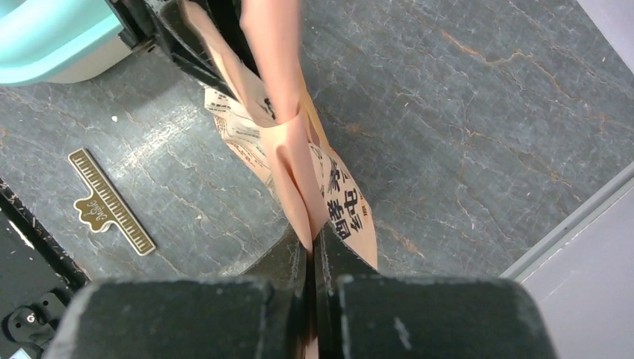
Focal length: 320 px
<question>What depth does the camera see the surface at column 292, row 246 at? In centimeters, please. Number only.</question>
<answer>10.0</answer>
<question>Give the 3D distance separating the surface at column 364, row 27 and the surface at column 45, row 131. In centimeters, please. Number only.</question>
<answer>41.2</answer>
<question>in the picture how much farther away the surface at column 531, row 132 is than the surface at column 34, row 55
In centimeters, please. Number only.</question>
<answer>12.9</answer>
